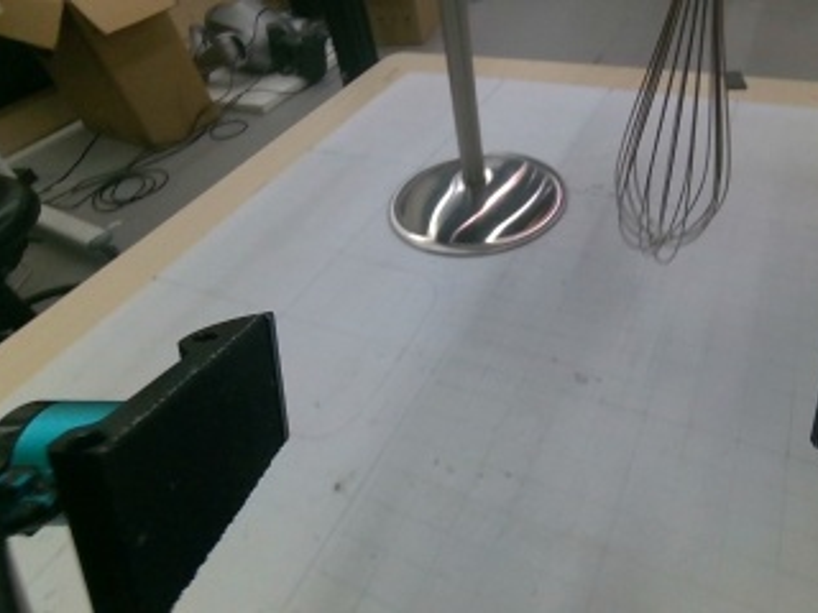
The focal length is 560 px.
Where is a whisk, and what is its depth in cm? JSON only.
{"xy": [671, 172], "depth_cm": 46.7}
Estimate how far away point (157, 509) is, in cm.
6.1
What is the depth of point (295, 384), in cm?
34.1
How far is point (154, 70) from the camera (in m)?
1.82
